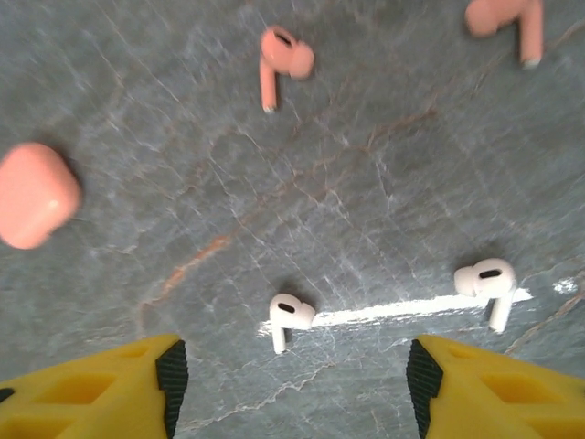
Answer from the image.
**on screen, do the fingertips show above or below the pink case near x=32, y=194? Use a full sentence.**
The fingertips appear below the pink case near x=32, y=194 in the 2D image.

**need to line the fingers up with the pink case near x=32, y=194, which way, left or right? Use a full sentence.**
Aligning the TCP with the pink case near x=32, y=194 requires a shift to the left.

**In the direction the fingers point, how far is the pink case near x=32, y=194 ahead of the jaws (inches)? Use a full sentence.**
The along-axis distance from the fingertips to the pink case near x=32, y=194 works out to 4.1 in.

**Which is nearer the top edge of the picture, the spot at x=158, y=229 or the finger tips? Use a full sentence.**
The spot at x=158, y=229 is nearer the top of the picture than the finger tips.

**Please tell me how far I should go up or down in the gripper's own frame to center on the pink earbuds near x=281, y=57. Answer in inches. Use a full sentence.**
The TCP, moving up or down in the gripper's frame to center on the pink earbuds near x=281, y=57, needs to go 2.7 in up.

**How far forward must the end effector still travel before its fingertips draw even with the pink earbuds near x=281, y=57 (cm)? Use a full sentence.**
The remaining forward travel before the fingers are even with the pink earbuds near x=281, y=57 is 8.7 cm.

